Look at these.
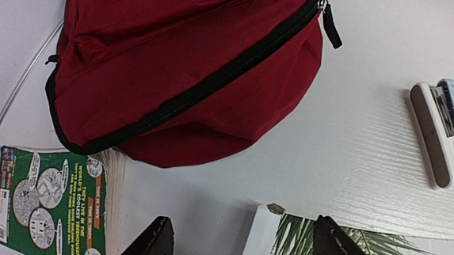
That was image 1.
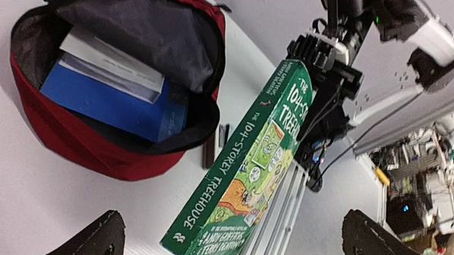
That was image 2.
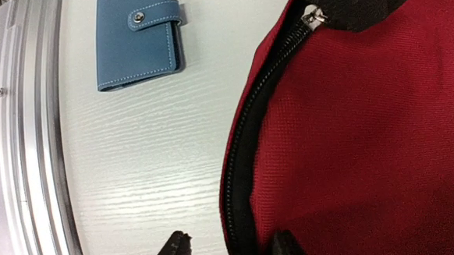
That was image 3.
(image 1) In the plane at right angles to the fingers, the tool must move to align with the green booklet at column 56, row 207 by twenty centimetres left and eleven centimetres down.
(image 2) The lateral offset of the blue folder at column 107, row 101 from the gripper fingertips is twenty centimetres left.
